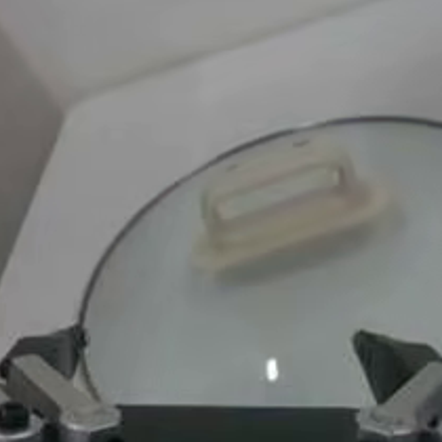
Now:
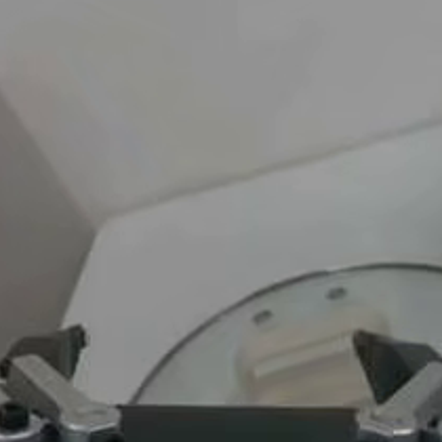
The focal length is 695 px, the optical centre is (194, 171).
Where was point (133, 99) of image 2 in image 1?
out of view
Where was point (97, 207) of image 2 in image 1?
[65, 88]
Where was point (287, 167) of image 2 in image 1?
[256, 40]
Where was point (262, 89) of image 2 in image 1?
out of view
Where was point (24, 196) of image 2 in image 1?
out of view
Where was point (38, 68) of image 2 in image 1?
out of view
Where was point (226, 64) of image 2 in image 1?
out of view
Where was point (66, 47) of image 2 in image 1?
out of view
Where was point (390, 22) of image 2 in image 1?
out of view
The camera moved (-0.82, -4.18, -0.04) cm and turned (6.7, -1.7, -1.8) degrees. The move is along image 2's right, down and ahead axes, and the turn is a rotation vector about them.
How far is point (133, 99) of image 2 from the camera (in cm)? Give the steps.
Same point in image 1: out of view, so can't triangulate
Estimated depth ≈ 69.0 cm
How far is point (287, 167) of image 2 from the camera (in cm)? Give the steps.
Same point in image 1: (256, 40)
Lens distortion: small
With the camera's turn undone = (256, 40) rotated by (-6.7, 1.7, 1.8) degrees = (279, 125)
Disparity in y = 125 - 167 = -42 px
Pixels from centre = 125 - 171 = -46 px
Depth = (focal length · move down - pixels from centre · move ahead) / disparity = (695 · (-4.18) - (-46) · (-0.04)) / (-42) = (-2905.1 - 1.84) / (-42) = -2906.94 / (-42) = 69.2 cm
